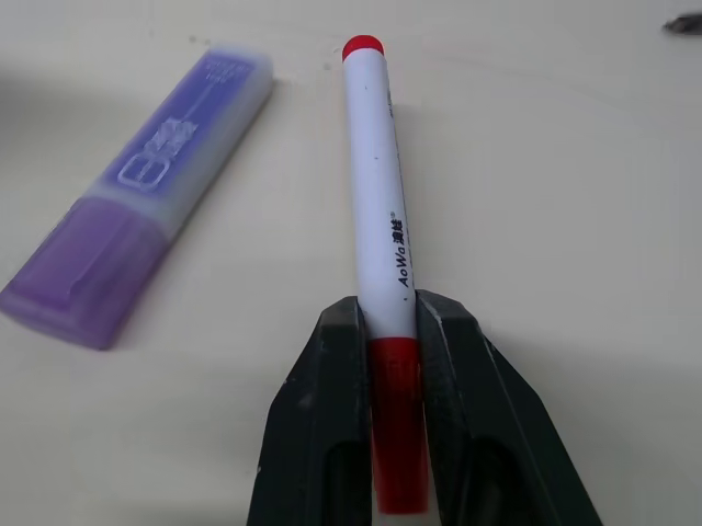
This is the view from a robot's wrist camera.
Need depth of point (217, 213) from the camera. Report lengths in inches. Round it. approximately 5 in
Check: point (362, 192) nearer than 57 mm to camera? no
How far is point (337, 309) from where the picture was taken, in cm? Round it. approximately 9 cm
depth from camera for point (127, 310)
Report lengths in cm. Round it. approximately 12 cm
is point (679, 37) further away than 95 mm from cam yes
